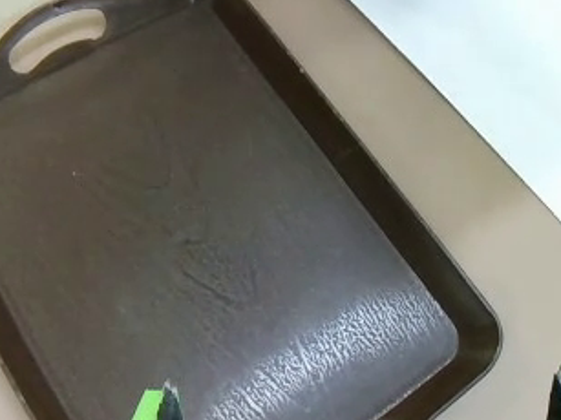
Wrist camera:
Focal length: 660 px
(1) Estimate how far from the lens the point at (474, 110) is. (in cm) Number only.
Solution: 52.2
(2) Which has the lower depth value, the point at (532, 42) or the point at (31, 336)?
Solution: point at (31, 336)
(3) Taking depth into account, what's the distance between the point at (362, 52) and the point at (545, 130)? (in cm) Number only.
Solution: 16.8
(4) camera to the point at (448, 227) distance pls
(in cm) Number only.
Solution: 48.1
